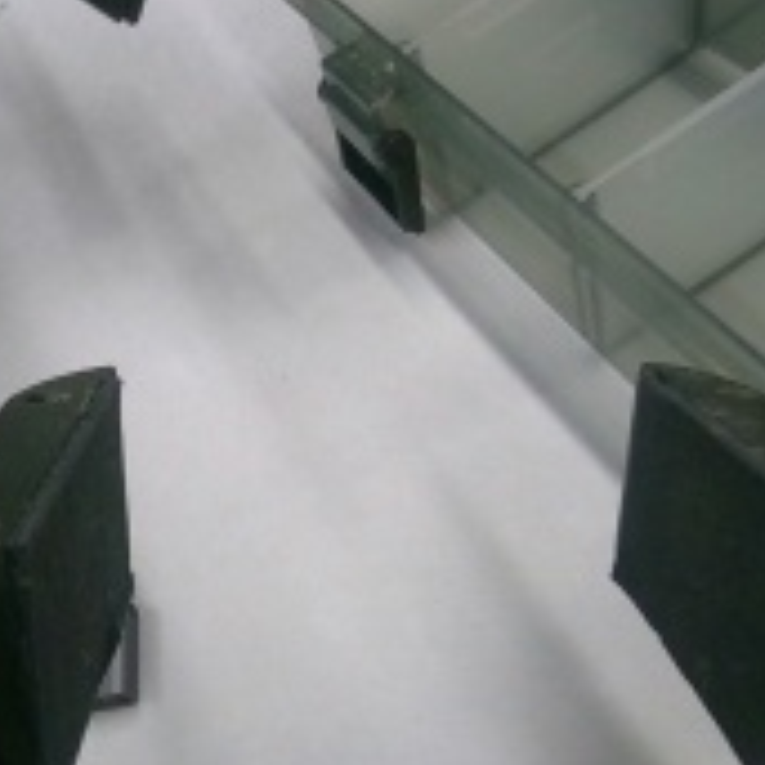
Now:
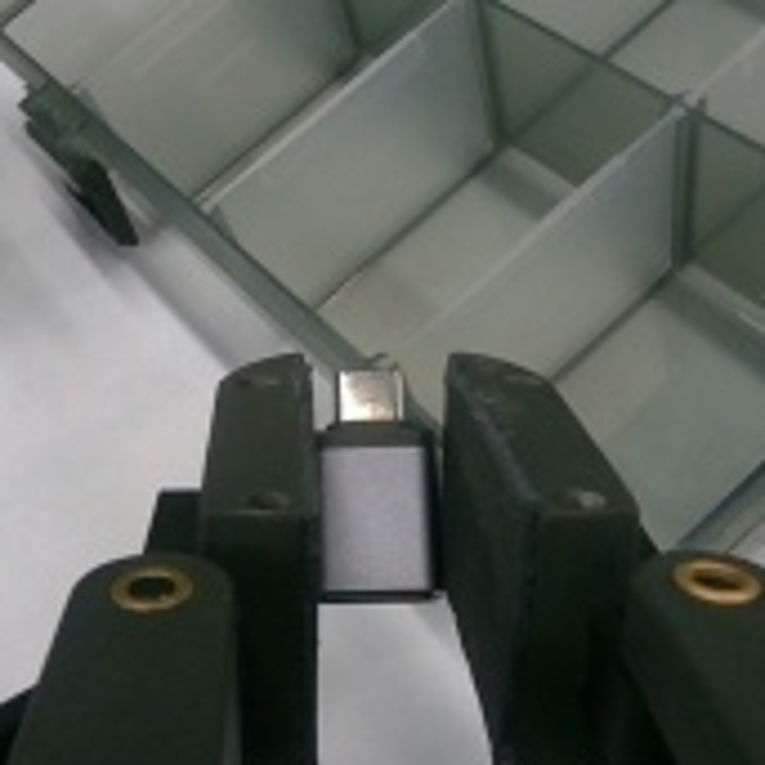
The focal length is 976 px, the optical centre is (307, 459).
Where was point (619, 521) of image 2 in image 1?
on the gripper
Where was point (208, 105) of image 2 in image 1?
[530, 84]
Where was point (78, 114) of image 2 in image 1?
[401, 76]
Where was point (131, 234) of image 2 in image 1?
[419, 221]
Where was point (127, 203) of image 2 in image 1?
[423, 185]
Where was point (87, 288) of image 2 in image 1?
[355, 276]
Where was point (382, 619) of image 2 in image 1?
hidden
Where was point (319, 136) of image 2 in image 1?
[718, 125]
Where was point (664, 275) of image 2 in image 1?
out of view
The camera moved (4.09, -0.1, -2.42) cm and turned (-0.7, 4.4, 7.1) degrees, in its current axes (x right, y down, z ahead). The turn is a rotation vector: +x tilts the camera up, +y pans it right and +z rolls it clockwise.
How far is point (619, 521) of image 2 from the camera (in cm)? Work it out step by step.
Same point in image 1: it moves with the camera, so can't triangulate
Estimated depth: about 7.5 cm
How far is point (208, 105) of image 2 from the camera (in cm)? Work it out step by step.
Same point in image 1: (530, 84)
Lens distortion: small
Corrected for the turn = (530, 84) rotated by (0.7, -4.4, -7.1) degrees = (405, 55)
Parallax in x = 405 - 208 = 197 px
Pixels from centre = 405 - 307 = 98 px
Depth = (focal length * move right - pixels from centre * move ahead) / parallax = (976 * 4.09 - 98 * (-2.42)) / 197 = (3991.84 - (-237.16)) / 197 = 4229 / 197 = 21.5 cm
